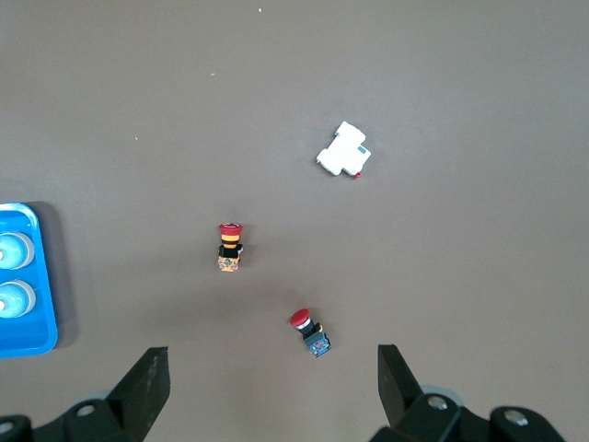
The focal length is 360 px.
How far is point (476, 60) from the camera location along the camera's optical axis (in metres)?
0.58

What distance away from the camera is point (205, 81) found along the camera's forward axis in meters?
0.58

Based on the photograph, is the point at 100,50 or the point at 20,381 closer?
the point at 100,50

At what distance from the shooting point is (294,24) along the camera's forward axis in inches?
22.62

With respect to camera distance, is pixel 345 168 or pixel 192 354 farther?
pixel 192 354

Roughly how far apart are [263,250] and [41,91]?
1.491ft

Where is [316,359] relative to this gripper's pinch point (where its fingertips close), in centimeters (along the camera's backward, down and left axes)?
(-47.4, 18.6, -4.5)

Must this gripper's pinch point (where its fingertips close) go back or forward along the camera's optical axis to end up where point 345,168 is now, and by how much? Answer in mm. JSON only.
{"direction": "forward", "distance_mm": 405}

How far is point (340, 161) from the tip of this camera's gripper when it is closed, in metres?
0.44

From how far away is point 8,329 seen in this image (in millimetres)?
632

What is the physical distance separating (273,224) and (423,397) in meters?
0.51

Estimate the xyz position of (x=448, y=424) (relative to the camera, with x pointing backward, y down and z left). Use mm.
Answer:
(-95, 54, -41)

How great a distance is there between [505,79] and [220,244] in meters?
0.55

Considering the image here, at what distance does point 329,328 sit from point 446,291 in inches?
8.53

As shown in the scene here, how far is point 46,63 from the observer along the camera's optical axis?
583mm

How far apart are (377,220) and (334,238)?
0.08 m

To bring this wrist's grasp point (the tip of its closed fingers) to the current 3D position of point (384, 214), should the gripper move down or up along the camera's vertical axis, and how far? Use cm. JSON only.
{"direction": "up", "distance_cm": 7.4}

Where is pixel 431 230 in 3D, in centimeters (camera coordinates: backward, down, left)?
(-61.0, 1.4, -23.1)

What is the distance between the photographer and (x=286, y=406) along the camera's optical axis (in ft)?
2.12

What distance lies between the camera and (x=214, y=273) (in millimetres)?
620

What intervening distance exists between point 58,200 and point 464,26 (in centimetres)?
73.9

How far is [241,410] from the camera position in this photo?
0.65 meters

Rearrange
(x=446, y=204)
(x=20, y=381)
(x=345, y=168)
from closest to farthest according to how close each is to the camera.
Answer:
(x=345, y=168)
(x=446, y=204)
(x=20, y=381)

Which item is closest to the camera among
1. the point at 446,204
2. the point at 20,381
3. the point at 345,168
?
the point at 345,168

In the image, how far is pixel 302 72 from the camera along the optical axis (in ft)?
1.91

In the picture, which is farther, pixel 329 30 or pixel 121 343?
pixel 121 343

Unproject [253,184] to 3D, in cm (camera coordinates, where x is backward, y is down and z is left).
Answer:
(-60.3, -6.4, 7.3)
